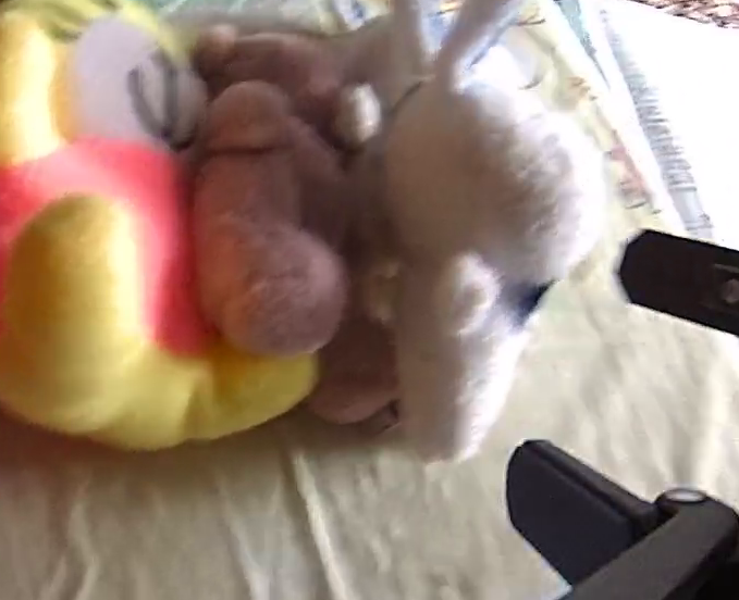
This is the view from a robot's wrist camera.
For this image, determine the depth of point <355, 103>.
That's 29.8 cm.
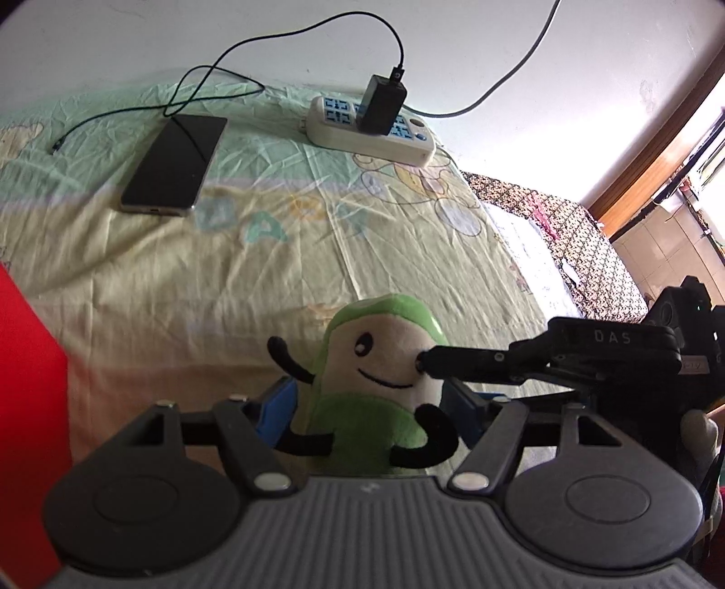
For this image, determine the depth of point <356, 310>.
That's 19.1 cm.
